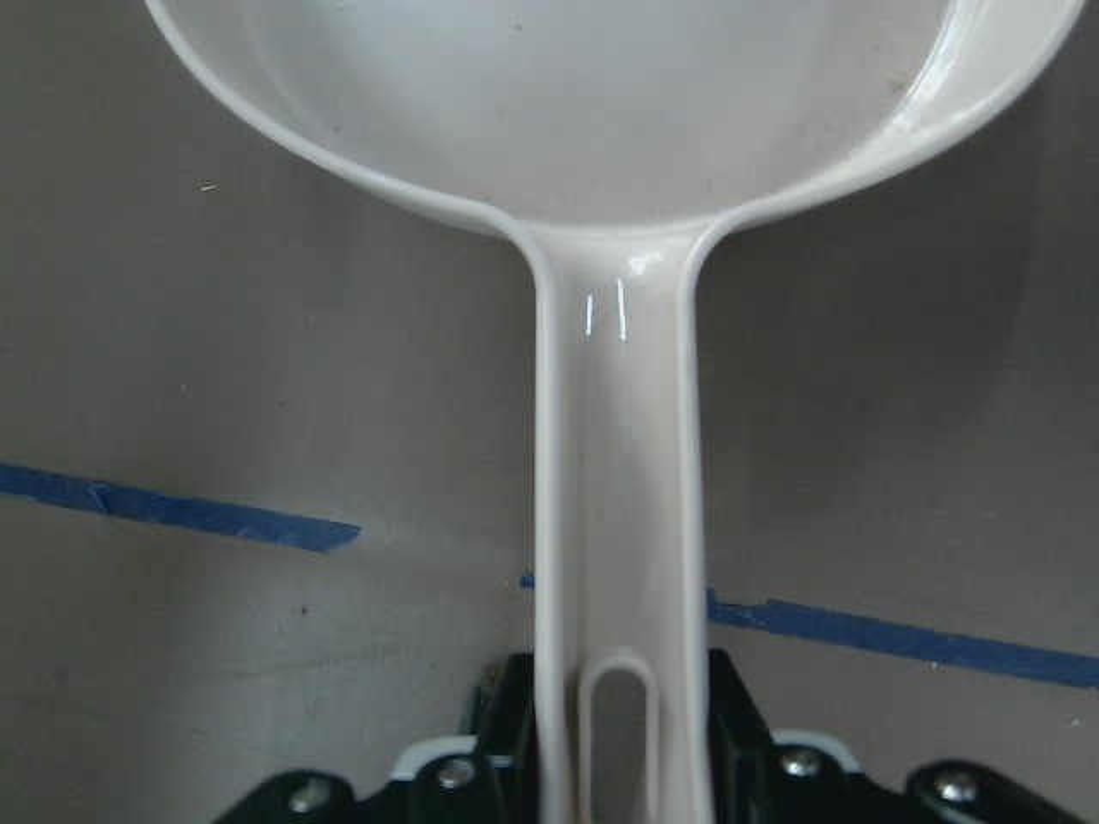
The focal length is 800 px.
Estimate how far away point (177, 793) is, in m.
0.250
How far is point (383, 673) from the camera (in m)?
0.246
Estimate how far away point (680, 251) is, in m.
0.173
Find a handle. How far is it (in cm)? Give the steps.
Position in the image: (620, 596)
Endpoints: (539, 531), (702, 527)
Size in pixels = sqrt((702 - 539)^2 + (531 - 527)^2) = 163 px
Actual size: about 3.2 cm
Depth = focal length * actual size / size in pixels = 800 * 3.2 / 163 = 15.7 cm
